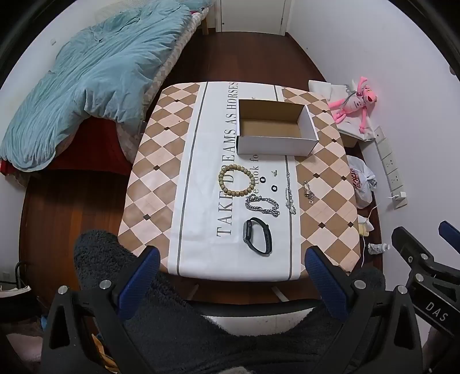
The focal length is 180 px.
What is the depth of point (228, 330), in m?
0.288
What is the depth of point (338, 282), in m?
0.066
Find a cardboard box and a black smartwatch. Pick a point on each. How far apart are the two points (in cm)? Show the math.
Cardboard box: pixel (269, 127), depth ≈ 43.3 cm
Black smartwatch: pixel (248, 225), depth ≈ 33.0 cm
Difference across the image ≈ 24.3 cm
Depth difference = 43.3 − 33.0 = 10.3 cm
Total distance = √(difference across the image² + depth difference²) = √(24.3² + 10.3²) = 26.4 cm
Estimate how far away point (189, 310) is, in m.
0.276
